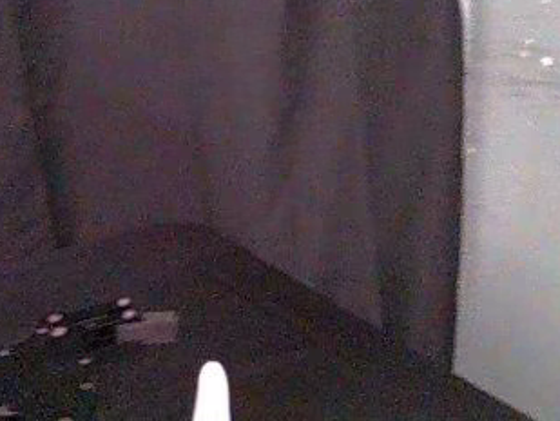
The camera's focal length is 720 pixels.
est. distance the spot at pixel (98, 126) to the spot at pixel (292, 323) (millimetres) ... 329
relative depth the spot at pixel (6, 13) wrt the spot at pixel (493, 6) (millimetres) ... -129
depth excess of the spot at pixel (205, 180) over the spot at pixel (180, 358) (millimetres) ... 285
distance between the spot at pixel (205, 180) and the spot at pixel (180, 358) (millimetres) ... 327
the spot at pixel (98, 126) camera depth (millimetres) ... 796
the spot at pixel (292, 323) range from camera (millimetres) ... 645
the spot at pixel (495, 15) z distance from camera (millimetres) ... 831
